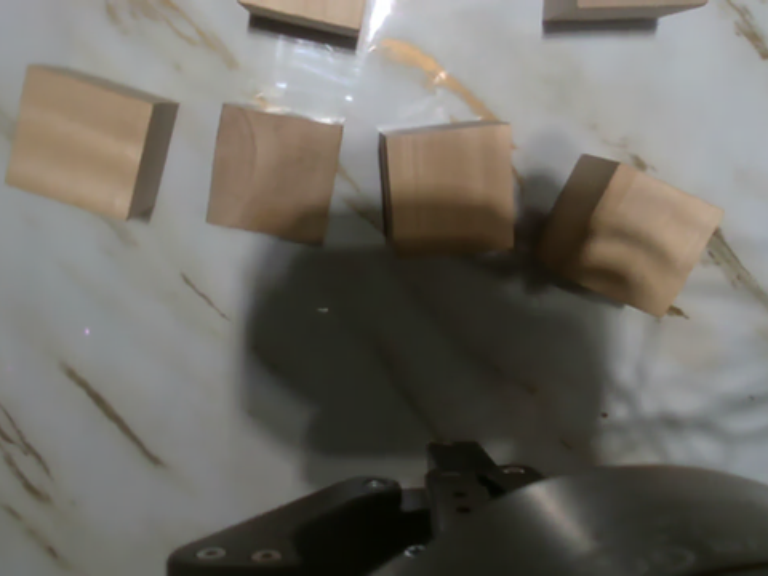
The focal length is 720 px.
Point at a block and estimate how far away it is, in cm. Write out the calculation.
Position in the image: (92, 125)
Edge pixels: (73, 203), (106, 81)
Apparent size = √((106 − 73)² + (203 − 81)²) = 126 px
Real size ≈ 6.0 cm
Distance = focal length × real size ÷ apparent size = 720 × 6.0 ÷ 126 = 34.3 cm
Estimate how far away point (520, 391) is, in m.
0.436
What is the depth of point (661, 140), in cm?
39.8
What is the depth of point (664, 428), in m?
0.441
